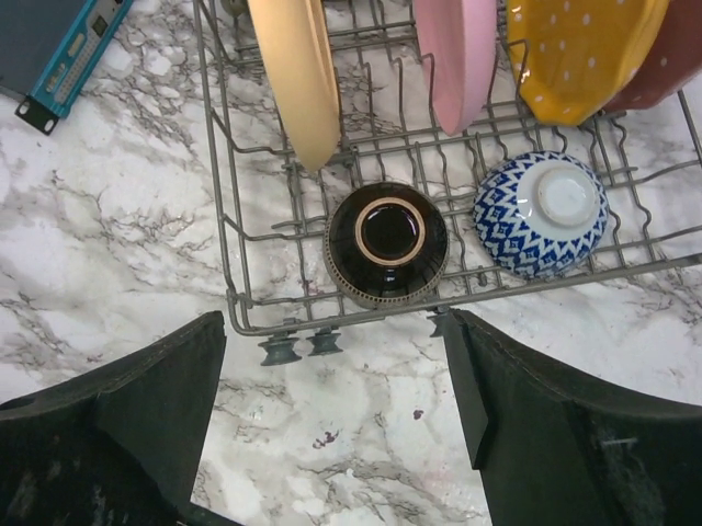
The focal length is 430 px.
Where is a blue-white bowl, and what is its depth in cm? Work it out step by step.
Pixel: (542, 207)
Opposite edges: (482, 243), (601, 183)
Span in the image = sqrt((601 - 482)^2 + (243 - 183)^2) = 133 px
True span: about 10.8 cm
Distance = focal length * true span / span in the image = 430 * 10.8 / 133 = 34.9 cm
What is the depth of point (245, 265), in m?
0.358
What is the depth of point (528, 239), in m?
0.348
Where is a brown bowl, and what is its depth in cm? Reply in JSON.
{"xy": [674, 60], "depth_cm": 30.8}
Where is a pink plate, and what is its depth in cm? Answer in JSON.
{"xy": [444, 24], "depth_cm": 37.5}
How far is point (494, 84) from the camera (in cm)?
42.4
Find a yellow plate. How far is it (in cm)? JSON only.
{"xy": [588, 46], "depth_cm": 32.6}
